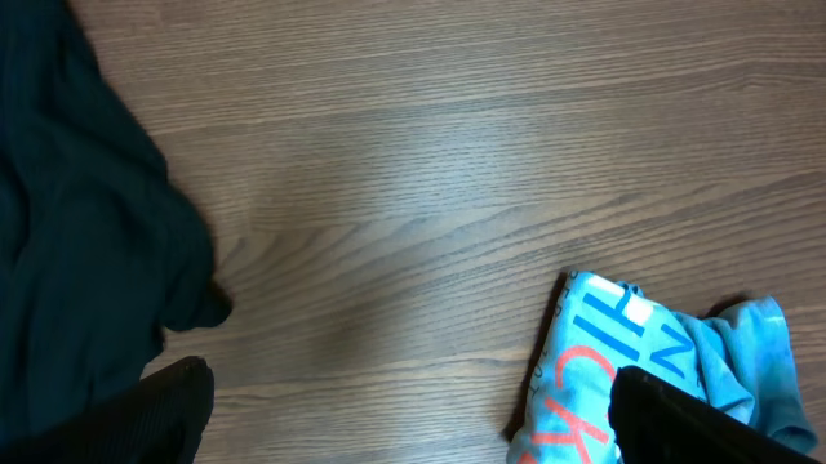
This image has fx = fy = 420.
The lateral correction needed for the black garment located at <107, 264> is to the left.
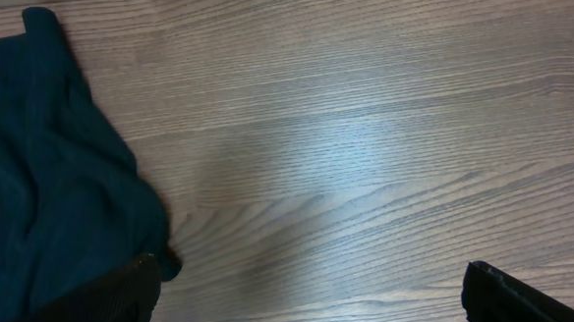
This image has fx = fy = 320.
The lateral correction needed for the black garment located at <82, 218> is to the left.
